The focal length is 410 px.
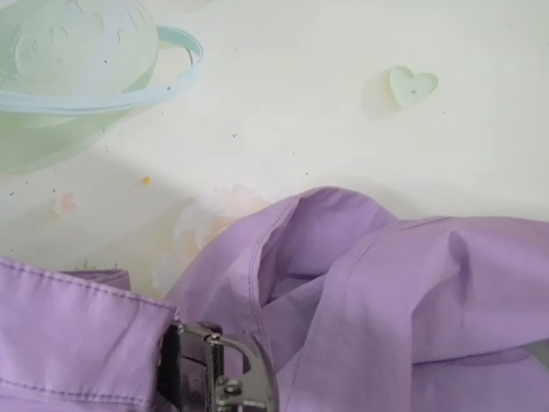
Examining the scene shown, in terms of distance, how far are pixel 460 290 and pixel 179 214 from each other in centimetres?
18.2

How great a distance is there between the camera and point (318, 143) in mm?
301

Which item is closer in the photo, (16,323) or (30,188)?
(16,323)

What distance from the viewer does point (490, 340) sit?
0.189 m

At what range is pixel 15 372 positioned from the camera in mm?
130

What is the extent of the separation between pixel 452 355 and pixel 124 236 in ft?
0.706

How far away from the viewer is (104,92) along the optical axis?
351 millimetres

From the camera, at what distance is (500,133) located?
0.939 ft

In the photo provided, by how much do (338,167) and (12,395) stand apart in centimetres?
22.1

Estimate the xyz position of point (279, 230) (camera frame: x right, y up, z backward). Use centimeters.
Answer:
(0.2, -1.3, -20.5)

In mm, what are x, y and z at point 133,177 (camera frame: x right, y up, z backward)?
(-102, 17, -307)

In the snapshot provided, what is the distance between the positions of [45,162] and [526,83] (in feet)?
1.152

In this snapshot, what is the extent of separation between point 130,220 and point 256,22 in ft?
0.611

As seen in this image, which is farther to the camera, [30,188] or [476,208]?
[30,188]

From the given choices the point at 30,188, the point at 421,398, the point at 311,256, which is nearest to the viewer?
the point at 421,398

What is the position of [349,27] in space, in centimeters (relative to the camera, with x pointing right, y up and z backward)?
(5.8, 12.5, -35.2)

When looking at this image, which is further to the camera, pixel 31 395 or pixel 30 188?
pixel 30 188

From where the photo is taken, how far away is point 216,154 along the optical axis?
1.007 feet

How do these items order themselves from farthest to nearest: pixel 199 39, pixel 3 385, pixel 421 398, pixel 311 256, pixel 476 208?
pixel 199 39
pixel 476 208
pixel 311 256
pixel 421 398
pixel 3 385

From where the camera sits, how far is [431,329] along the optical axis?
19.2cm

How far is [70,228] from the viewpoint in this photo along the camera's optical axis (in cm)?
29.2

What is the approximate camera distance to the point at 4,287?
0.134m

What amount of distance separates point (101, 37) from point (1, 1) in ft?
0.401
